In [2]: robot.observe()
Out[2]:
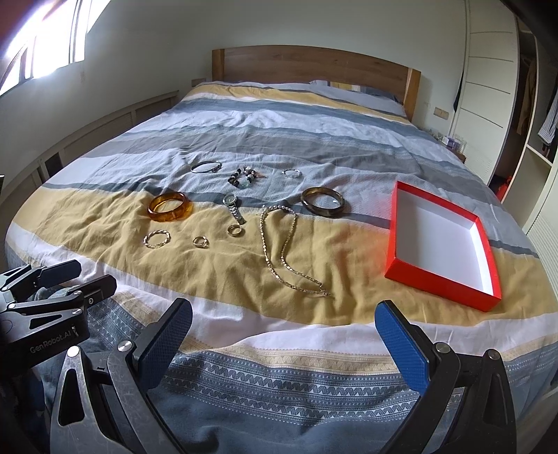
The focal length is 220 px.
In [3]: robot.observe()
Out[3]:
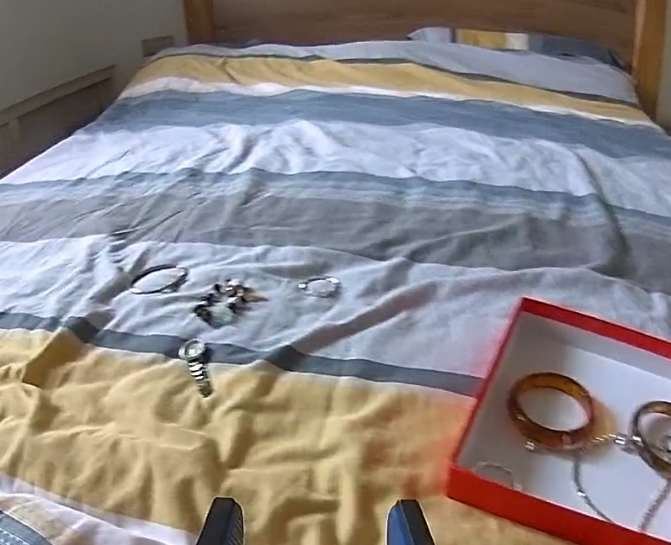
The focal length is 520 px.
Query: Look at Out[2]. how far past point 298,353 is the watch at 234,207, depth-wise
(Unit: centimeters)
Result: 16.4 cm
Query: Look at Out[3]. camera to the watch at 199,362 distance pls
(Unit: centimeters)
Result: 45.0 cm
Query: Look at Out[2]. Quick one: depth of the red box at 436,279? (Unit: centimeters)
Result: 21.5 cm
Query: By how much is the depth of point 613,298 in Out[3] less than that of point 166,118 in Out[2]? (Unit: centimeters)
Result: 36.5 cm
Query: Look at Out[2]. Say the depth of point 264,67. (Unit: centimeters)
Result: 142.6 cm
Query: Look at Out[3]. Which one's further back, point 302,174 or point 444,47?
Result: point 444,47
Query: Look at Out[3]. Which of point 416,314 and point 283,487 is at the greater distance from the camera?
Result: point 416,314
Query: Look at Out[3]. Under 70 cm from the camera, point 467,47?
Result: no
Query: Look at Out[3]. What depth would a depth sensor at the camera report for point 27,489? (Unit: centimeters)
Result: 32.3 cm
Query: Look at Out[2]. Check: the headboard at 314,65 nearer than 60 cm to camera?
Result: no
